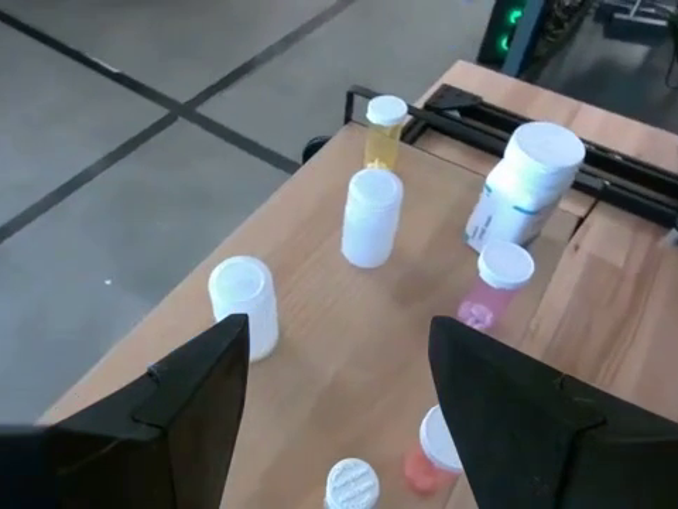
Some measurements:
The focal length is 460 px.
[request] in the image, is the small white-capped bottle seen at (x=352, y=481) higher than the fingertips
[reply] no
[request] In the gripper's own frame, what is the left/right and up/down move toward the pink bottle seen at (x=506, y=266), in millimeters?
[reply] 90 millimeters right, 27 millimeters down
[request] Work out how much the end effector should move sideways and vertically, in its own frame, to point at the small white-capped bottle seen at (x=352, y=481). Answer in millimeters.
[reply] 6 millimeters right, 72 millimeters down
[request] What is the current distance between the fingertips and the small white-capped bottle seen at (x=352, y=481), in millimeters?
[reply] approx. 77 millimeters
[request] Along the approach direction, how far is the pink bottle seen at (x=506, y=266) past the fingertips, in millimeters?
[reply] approx. 118 millimeters
